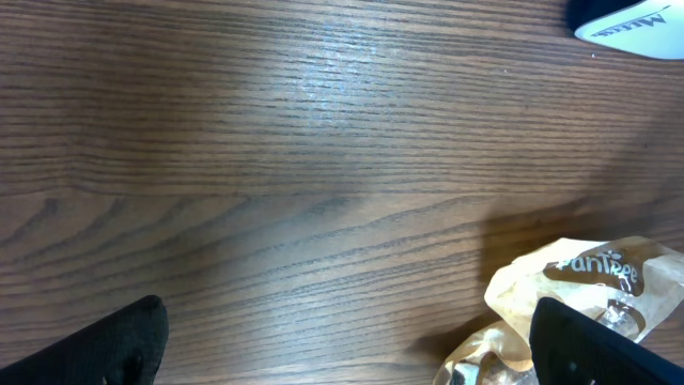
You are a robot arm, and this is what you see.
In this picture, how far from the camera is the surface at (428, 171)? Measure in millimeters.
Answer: Around 209 millimeters.
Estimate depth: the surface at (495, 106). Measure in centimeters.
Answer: The camera is 20.5 centimeters from the surface at (495, 106).
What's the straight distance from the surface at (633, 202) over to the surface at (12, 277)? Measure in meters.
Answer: It comes to 0.393 meters.
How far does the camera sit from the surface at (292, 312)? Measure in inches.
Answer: Looks like 8.6 inches.
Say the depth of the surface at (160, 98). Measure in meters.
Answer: 0.166 meters, roughly.
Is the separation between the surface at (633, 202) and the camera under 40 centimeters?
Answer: Yes
